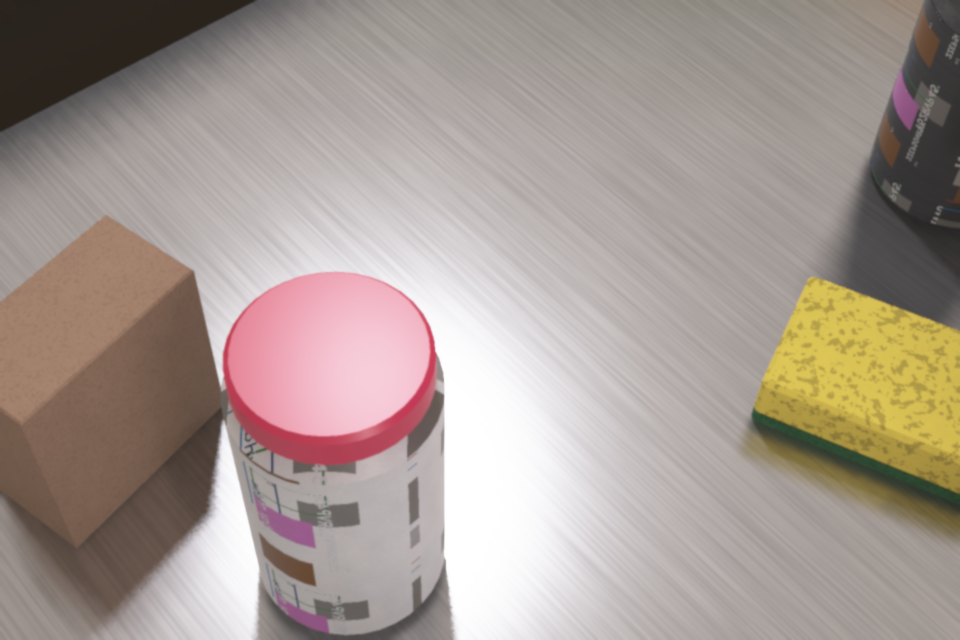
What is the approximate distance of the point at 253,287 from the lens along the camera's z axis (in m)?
0.61

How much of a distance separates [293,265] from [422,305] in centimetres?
6.2

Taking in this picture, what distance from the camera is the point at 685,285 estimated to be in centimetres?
61.1

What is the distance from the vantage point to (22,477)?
0.50 m

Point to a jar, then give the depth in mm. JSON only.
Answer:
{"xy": [339, 448], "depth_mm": 405}

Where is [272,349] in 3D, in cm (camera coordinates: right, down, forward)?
(-6.4, 0.9, 42.1)

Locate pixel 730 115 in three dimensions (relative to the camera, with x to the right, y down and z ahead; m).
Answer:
(0.123, -0.101, 0.676)

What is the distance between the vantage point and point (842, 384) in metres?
0.55

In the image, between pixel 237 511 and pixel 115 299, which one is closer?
pixel 115 299

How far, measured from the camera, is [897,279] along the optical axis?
616 mm

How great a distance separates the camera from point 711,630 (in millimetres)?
512

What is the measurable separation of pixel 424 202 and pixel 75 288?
194mm

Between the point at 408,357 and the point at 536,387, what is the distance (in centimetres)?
16.4

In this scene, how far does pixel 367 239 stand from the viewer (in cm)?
62.4

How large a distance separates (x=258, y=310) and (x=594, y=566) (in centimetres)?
17.8

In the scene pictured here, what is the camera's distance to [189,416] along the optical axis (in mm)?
548

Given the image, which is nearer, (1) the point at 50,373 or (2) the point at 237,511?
(1) the point at 50,373

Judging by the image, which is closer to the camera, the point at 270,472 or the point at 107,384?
the point at 270,472
